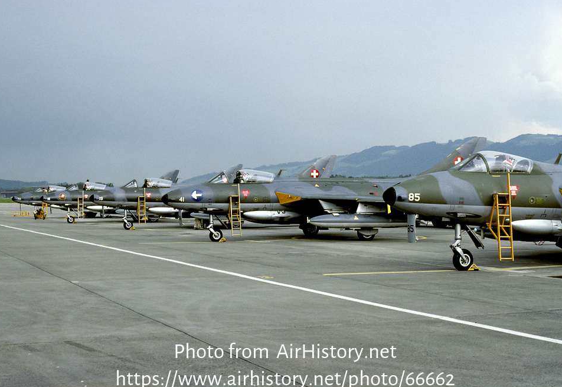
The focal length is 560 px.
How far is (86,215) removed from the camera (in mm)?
43887

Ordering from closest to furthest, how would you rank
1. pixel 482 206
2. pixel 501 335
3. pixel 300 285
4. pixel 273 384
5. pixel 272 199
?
pixel 273 384 → pixel 501 335 → pixel 300 285 → pixel 482 206 → pixel 272 199

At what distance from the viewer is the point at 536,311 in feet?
23.4

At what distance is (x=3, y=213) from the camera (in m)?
56.5

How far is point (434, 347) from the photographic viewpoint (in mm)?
5310

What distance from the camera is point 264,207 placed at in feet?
69.7

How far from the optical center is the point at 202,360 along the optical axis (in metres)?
4.89

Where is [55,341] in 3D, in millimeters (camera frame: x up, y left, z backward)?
(-1475, 2249, -5583)

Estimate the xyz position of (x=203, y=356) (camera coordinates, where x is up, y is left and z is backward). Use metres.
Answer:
(-1.46, 0.70, -5.00)

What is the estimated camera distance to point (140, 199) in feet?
102

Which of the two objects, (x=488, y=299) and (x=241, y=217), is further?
(x=241, y=217)

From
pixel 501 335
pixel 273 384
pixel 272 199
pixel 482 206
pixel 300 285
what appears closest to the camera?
pixel 273 384

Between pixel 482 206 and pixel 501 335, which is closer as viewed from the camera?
pixel 501 335

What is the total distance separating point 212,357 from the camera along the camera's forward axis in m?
4.96

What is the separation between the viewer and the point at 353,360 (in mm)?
4886

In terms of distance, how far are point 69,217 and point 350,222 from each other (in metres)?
22.8

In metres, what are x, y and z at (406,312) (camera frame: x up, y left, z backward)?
(-1.51, -1.60, -7.10)

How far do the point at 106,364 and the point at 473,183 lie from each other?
8.78 m

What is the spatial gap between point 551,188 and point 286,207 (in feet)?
36.1

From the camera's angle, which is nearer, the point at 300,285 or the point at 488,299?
the point at 488,299

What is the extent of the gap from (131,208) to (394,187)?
2323 cm

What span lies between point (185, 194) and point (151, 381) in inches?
688

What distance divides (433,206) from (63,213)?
50.4 metres
